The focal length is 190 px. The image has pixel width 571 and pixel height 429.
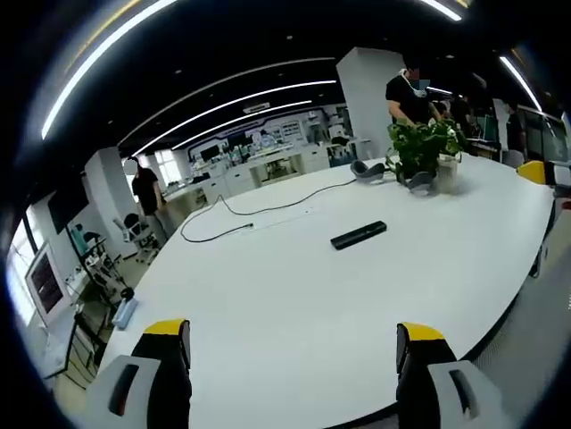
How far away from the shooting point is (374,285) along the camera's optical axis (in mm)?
303

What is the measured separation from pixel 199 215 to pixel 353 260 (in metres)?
0.937

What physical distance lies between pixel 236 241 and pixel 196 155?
19.585 feet

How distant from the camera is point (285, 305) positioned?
319 mm

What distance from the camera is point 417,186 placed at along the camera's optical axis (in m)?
0.548

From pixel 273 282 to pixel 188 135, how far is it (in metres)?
6.413

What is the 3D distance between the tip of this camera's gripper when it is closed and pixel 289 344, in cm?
17.3

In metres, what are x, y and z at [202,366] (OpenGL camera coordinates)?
(-0.152, -0.228, -0.223)

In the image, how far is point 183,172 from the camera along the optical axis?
16.943 ft

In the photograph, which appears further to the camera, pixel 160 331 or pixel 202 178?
pixel 202 178

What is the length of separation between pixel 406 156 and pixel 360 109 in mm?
2960

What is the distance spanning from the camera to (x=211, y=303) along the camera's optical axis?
0.361 meters

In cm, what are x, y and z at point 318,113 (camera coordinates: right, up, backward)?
(79.1, 378.1, -535.2)

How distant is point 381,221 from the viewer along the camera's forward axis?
0.460 meters

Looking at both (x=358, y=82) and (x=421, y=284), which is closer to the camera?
(x=421, y=284)

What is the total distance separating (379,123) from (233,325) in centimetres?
329.5

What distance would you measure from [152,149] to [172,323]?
6.262m

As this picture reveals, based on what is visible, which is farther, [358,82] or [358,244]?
[358,82]

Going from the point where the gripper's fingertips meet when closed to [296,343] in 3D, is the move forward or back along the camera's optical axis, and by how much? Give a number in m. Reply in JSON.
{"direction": "forward", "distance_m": 0.121}

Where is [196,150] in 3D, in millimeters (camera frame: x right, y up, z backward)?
(-3200, 2555, -5173)

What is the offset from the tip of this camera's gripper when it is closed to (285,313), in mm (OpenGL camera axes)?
(-13, -94, -178)

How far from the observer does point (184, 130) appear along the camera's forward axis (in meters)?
4.617

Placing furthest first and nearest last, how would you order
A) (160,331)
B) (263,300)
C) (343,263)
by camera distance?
(343,263)
(263,300)
(160,331)

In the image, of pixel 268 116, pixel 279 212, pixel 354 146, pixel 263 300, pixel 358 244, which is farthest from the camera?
pixel 268 116

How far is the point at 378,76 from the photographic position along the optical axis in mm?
2007

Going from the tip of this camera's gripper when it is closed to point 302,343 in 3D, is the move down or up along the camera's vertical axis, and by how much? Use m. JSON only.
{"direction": "down", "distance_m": 0.119}

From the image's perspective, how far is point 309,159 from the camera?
267.1cm
